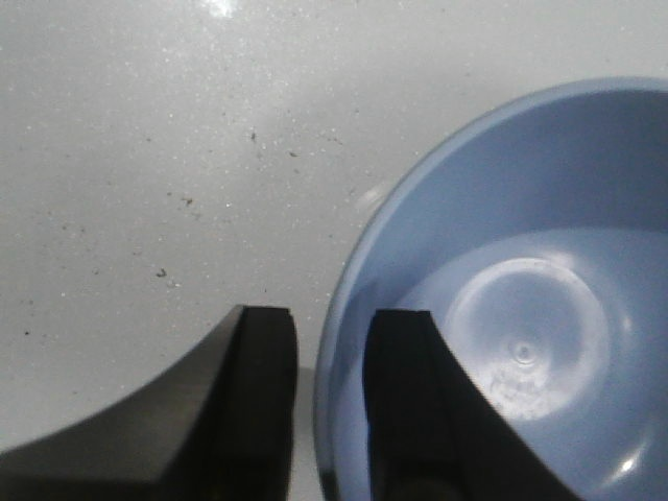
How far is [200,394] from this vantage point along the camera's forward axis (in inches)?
3.00

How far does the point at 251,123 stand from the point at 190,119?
1.8 cm

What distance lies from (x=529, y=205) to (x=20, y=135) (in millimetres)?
151

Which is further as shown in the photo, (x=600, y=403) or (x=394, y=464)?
(x=600, y=403)

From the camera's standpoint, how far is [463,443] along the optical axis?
0.074 metres

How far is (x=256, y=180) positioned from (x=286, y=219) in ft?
0.051

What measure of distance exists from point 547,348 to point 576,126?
75 mm

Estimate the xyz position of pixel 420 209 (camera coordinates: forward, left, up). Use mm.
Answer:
(123, -20, 4)

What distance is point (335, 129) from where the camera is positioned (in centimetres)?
16.0

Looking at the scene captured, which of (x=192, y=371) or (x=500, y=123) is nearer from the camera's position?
(x=192, y=371)

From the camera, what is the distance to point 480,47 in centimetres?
16.5

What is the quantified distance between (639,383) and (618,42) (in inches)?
4.26

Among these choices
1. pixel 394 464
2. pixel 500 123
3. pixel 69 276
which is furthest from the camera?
pixel 69 276

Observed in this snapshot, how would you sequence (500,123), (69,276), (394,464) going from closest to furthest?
1. (394,464)
2. (500,123)
3. (69,276)

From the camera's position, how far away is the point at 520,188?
0.140 m

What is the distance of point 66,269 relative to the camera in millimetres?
153

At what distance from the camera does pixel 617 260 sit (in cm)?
15.6

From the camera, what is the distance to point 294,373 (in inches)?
3.64

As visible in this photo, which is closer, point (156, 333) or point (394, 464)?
point (394, 464)

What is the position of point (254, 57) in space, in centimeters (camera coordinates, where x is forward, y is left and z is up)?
(16.0, 2.5, 5.3)

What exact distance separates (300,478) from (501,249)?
0.303 feet

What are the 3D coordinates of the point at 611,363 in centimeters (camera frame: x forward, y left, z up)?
(16.1, -8.6, -4.3)

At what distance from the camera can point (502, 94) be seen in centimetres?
16.4
